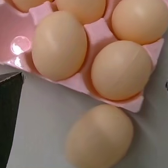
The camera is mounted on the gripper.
For the corner egg at [99, 137], the width is 48 millimetres.
From the viewpoint of this photo, the corner egg at [99, 137] is 147 millimetres away.
